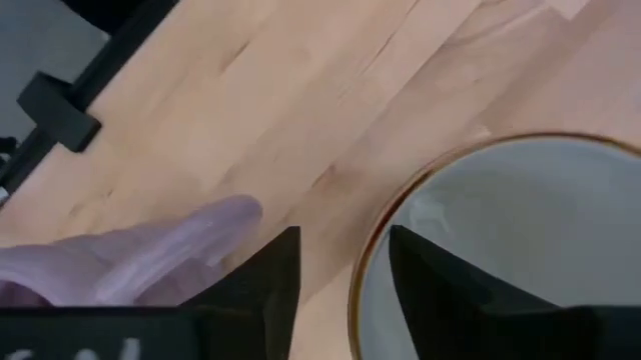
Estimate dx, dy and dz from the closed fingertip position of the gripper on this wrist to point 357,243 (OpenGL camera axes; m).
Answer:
(0.014, -0.019, -0.090)

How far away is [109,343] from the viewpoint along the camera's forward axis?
0.035 m

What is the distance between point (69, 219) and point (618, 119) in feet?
1.148

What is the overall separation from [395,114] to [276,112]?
0.241ft

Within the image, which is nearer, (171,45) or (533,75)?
(533,75)

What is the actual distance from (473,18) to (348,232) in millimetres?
151

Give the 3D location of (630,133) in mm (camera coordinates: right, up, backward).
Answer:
(181, 28, -186)

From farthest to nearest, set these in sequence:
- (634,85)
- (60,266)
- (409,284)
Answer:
(634,85) → (60,266) → (409,284)

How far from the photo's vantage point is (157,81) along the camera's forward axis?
0.698 feet

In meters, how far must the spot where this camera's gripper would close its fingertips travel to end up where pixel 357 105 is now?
0.114

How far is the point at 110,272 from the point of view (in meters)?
0.109

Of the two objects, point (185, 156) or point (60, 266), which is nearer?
point (60, 266)

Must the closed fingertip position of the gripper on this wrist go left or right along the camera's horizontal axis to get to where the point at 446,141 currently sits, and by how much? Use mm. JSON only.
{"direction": "right", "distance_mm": 67}

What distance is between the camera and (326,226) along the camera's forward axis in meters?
0.201

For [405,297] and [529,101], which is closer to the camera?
[405,297]

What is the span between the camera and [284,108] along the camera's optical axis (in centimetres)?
20.5

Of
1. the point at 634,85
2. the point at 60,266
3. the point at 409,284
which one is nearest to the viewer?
the point at 409,284

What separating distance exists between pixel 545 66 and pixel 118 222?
0.936 feet

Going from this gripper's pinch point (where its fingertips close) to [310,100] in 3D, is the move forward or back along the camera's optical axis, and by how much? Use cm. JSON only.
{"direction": "forward", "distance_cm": 9.4}

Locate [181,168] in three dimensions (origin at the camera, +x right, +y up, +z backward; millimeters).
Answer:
(-88, 9, -210)

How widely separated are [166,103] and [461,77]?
0.187 metres

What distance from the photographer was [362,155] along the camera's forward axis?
0.200m

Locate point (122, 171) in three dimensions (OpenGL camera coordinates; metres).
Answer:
(-0.129, 0.007, -0.214)

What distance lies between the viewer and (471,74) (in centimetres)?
19.4

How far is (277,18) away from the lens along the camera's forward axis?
8.11 inches

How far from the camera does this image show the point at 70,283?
10.5 centimetres

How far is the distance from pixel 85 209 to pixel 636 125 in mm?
346
